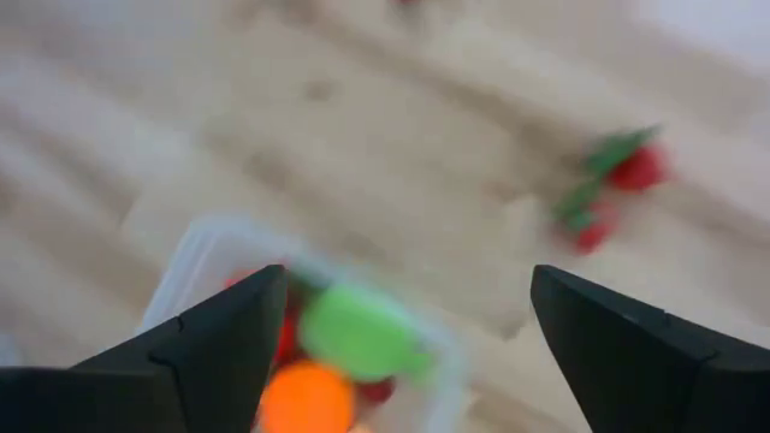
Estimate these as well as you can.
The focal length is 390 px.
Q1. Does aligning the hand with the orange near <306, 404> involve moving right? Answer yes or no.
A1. no

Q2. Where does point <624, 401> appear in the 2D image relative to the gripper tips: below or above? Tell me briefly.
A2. Point <624, 401> appears below the gripper tips in the 2D image.

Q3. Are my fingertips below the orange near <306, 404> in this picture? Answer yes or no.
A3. No.

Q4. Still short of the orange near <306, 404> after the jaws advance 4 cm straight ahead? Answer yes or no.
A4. yes

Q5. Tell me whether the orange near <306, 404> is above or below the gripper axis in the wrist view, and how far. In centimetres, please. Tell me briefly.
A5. 11.3 cm down in the wrist view.

